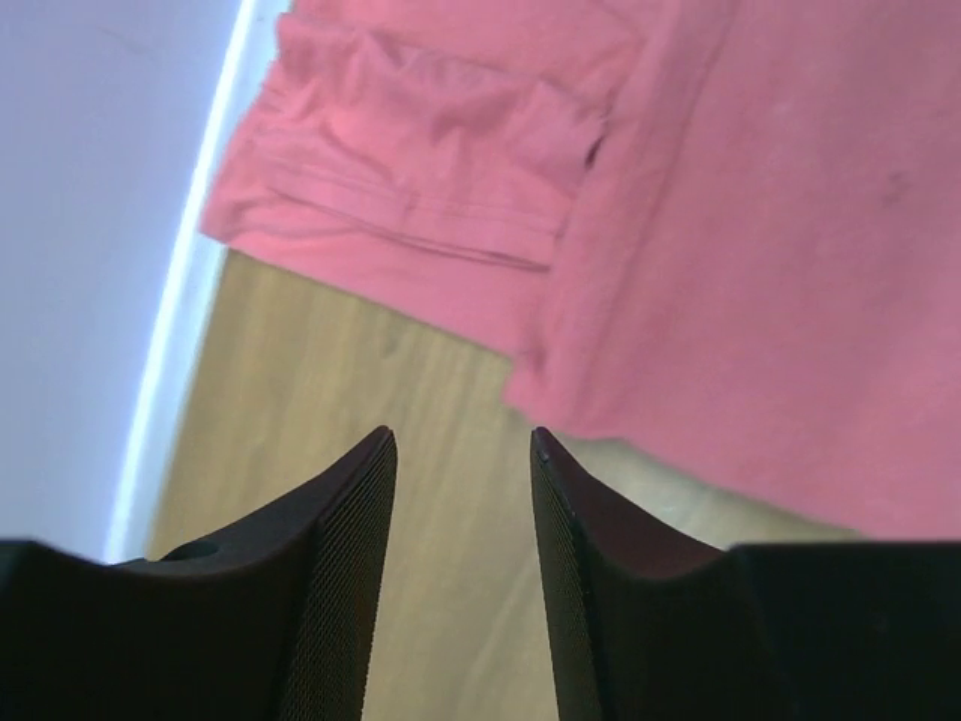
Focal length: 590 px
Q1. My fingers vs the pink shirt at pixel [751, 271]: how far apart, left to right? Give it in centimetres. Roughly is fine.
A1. right 12 cm

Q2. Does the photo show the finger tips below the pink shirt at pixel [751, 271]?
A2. yes

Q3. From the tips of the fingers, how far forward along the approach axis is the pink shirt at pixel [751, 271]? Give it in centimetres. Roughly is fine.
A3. 11 cm

